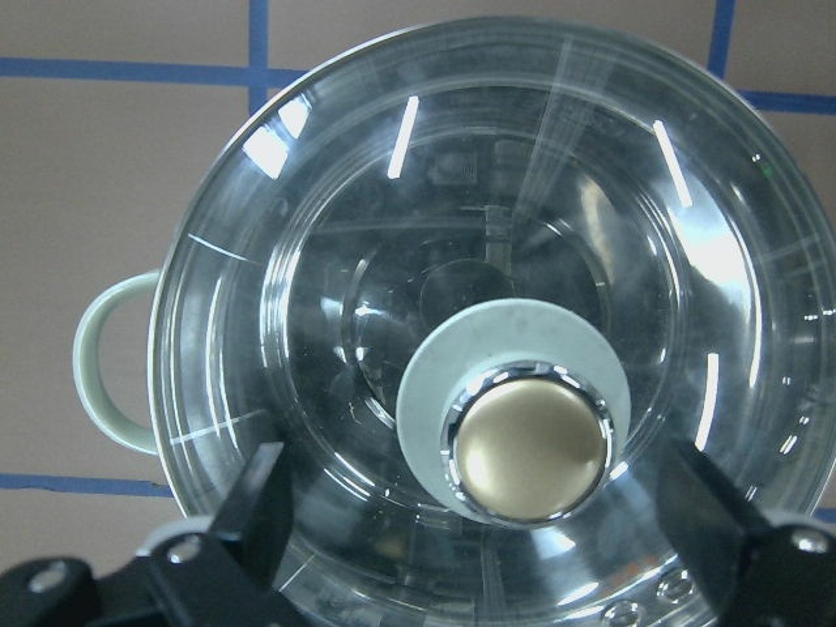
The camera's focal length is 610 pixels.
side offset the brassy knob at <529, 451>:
right 1.4 centimeters
